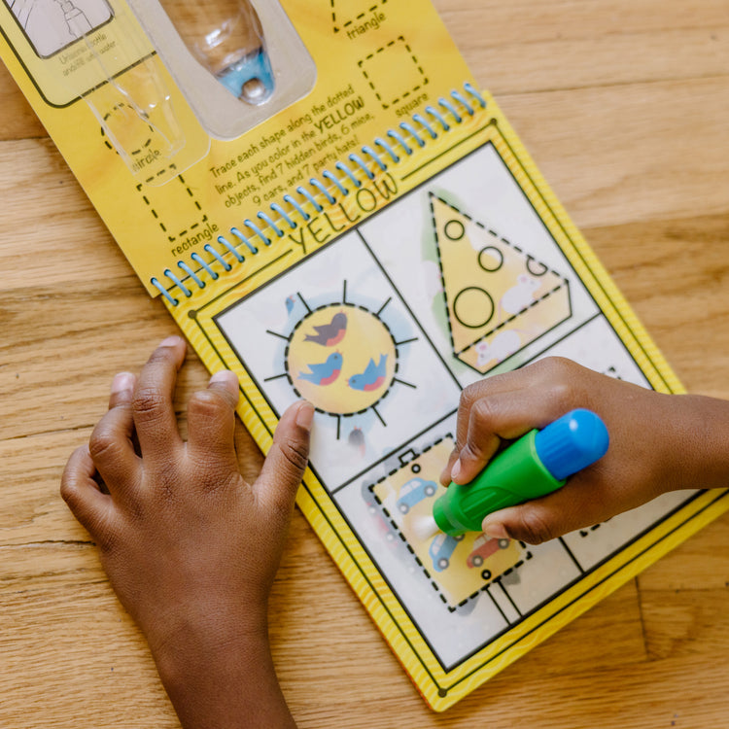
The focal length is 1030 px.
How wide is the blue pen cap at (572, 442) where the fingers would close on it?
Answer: ~0.7 inches.
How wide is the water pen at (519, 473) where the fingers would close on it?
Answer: ~0.8 inches.
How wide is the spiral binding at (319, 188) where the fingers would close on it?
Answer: ~0.5 inches.
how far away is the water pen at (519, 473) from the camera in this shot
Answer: ~14.7 inches.
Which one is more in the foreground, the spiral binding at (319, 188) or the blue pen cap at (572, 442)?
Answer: The blue pen cap.
